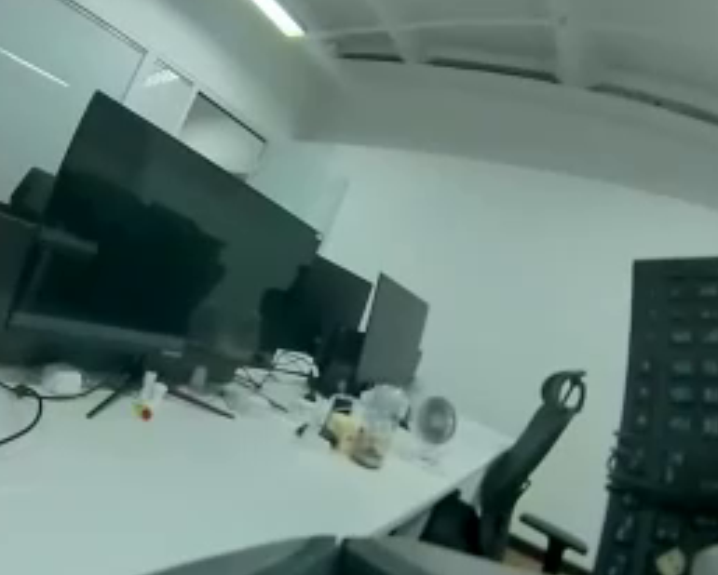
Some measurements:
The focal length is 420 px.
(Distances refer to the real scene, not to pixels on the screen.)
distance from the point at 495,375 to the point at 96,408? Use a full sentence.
distance from the point at 495,375 to the point at 96,408 is roughly 2.63 meters
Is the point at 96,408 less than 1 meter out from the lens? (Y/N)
Y
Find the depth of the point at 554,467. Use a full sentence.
From the viewpoint of this photo, the point at 554,467 is 2.46 meters away.
